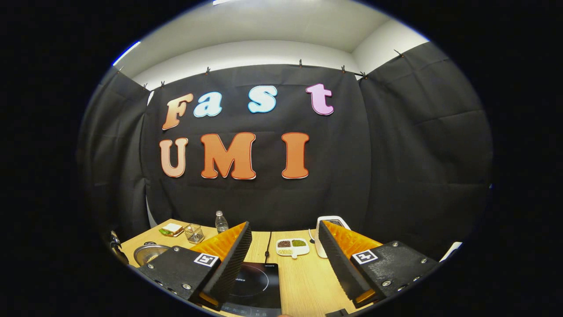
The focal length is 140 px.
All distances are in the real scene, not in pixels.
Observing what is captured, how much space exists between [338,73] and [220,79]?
99.0cm

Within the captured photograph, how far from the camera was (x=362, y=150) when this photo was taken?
2.924 feet

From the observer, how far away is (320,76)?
0.912m

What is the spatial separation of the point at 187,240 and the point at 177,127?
0.893 m

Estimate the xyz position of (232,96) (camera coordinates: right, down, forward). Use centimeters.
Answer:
(-35.6, -53.3, 86.4)

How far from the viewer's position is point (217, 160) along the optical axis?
83.8cm

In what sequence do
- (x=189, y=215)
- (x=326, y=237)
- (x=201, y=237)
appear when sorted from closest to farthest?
(x=326, y=237)
(x=201, y=237)
(x=189, y=215)

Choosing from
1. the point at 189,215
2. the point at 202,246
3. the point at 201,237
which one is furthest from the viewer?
the point at 189,215

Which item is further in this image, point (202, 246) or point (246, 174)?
point (246, 174)

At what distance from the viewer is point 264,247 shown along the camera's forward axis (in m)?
0.592

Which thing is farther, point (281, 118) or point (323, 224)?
point (281, 118)

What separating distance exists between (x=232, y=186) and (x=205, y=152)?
31.3 centimetres

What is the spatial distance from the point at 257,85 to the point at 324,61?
104.5 cm

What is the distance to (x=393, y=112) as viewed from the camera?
680 mm

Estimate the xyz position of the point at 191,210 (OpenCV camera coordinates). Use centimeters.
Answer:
(-65.8, 39.7, 80.6)

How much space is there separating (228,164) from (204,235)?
547 millimetres

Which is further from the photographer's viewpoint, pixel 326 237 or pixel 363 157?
pixel 363 157

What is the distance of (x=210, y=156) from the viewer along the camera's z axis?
32.82 inches

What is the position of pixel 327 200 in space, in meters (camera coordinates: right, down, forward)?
(0.304, 0.295, 0.868)

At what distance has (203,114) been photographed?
0.834 meters

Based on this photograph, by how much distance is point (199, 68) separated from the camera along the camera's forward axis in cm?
107.8

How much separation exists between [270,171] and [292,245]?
19.83 inches

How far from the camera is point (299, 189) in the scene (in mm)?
863
